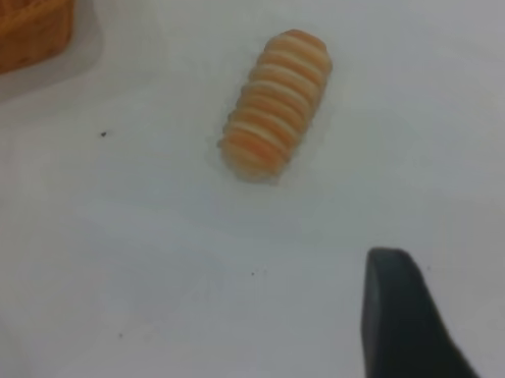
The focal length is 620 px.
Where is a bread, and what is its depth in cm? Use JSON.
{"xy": [269, 120], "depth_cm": 48.9}
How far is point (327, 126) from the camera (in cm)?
53.7
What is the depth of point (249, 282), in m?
0.46
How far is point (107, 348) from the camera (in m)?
0.44
